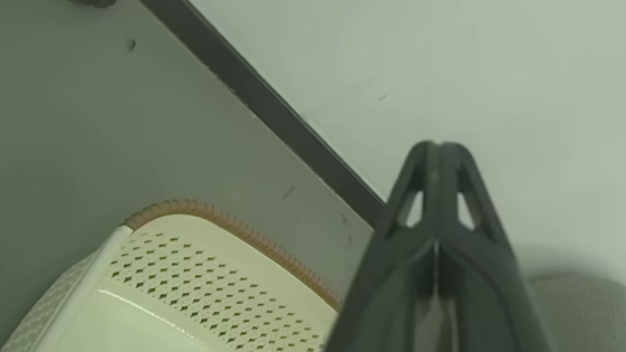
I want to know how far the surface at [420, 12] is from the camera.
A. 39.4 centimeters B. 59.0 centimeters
B
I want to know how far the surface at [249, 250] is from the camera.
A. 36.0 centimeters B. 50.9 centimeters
B
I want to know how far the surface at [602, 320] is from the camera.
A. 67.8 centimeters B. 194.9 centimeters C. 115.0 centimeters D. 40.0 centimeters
A
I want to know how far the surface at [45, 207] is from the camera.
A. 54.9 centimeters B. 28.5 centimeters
A
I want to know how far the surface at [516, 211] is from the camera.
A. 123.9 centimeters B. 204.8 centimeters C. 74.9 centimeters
C
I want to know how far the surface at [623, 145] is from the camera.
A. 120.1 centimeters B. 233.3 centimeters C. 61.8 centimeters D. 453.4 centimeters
C
